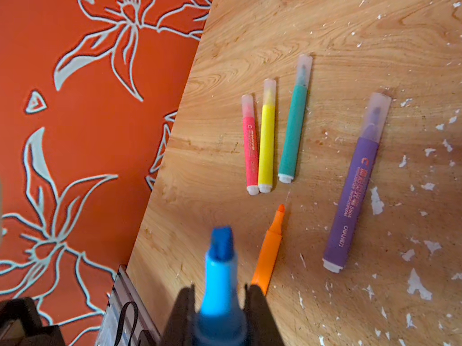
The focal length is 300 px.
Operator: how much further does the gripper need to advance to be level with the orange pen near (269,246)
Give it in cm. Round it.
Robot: 15 cm
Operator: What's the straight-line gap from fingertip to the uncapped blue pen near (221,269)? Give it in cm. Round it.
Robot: 3 cm
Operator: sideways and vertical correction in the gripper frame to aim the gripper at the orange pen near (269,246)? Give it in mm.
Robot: 49 mm to the right, then 136 mm down
